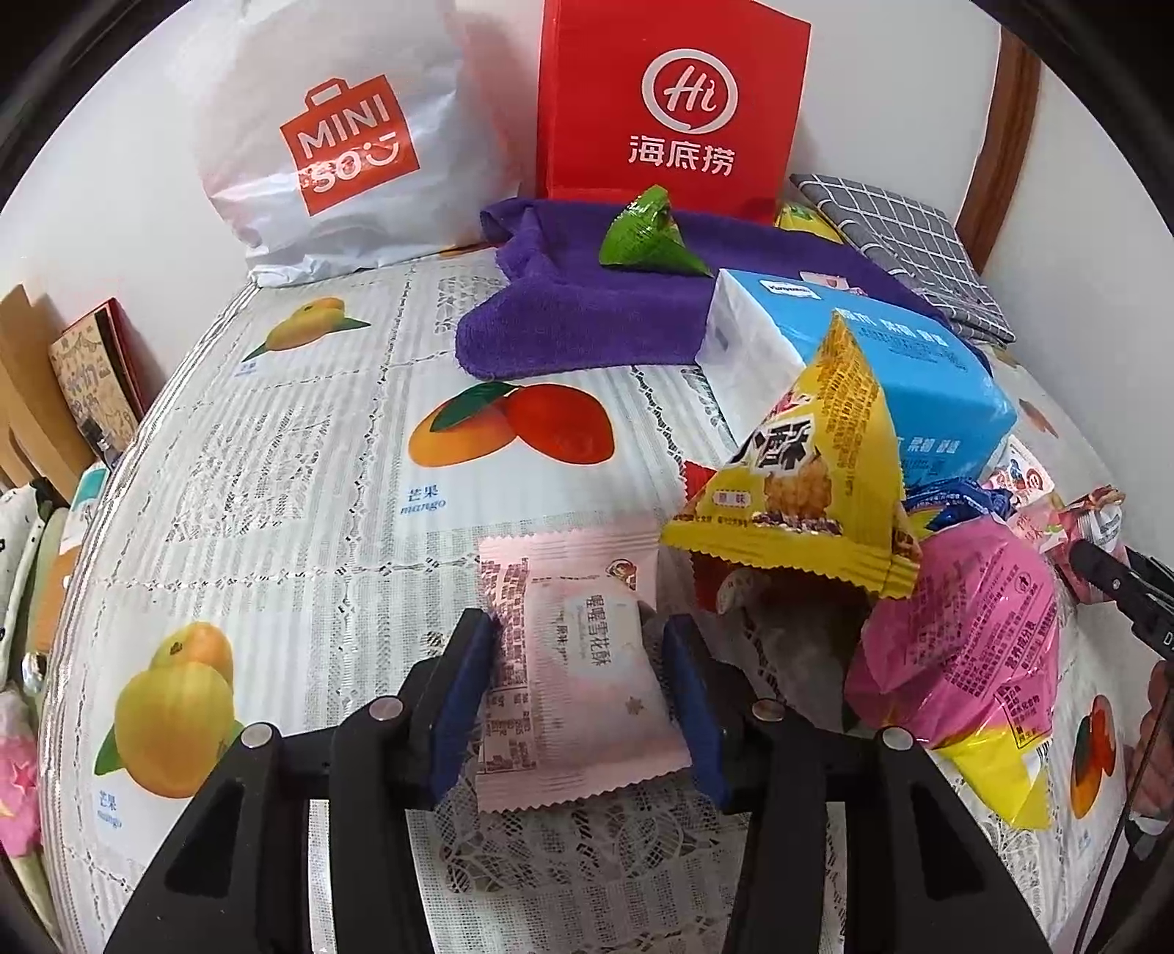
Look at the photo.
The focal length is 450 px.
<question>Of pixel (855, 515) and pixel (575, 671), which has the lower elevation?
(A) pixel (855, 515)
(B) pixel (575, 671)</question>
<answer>B</answer>
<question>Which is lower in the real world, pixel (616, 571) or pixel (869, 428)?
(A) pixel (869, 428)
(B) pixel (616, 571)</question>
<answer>B</answer>
